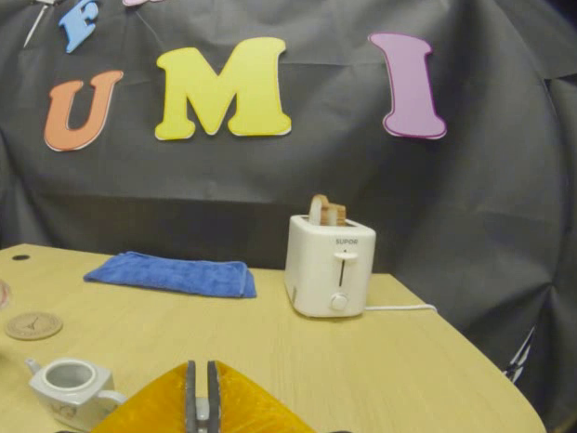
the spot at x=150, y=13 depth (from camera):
27.8 in
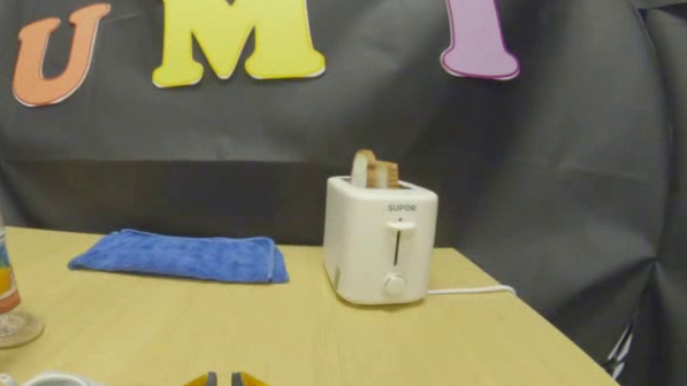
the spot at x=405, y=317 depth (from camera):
17.2 in
